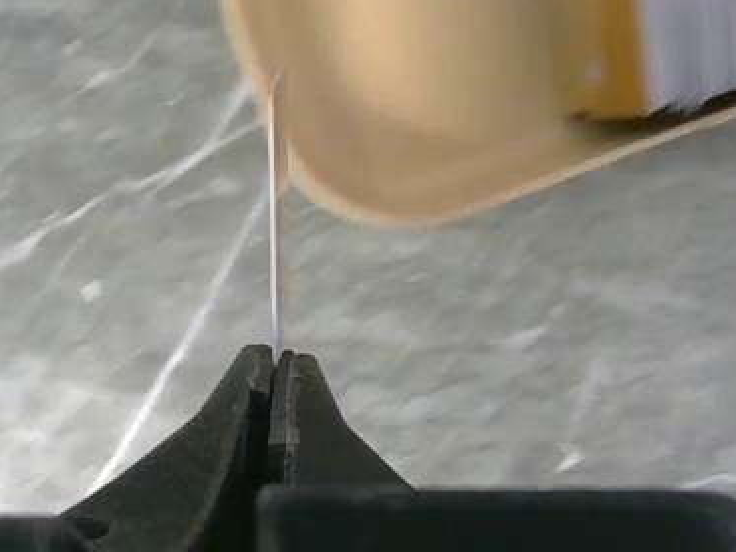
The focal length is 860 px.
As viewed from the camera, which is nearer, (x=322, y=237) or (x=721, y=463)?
(x=322, y=237)

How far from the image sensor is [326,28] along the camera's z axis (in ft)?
0.84

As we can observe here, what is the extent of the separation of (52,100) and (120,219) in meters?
0.04

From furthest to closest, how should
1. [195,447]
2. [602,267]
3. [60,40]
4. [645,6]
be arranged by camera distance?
[602,267] → [60,40] → [645,6] → [195,447]

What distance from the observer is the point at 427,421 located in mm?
286

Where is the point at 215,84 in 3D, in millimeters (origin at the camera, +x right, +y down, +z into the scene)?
(-47, -59, 260)

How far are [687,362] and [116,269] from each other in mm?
187

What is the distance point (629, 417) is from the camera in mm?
290

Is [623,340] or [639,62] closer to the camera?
[639,62]

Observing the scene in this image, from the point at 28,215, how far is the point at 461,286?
0.14m

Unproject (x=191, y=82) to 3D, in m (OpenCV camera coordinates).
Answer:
(-0.054, -0.059, 0.260)

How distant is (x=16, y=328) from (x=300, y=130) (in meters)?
0.11

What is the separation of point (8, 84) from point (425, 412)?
167 mm

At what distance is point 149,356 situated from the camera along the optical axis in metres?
0.28

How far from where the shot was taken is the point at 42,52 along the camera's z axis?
25.5 centimetres

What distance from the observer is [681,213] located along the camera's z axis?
0.911 feet

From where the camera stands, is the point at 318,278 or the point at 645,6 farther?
the point at 318,278

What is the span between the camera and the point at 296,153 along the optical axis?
25.8cm

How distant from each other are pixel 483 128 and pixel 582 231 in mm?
47

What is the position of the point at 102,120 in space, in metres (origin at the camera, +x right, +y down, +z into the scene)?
(-0.082, -0.048, 0.260)

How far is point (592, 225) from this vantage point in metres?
0.28

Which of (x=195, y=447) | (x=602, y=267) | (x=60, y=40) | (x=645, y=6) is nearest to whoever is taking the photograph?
(x=195, y=447)

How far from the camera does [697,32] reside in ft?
0.69
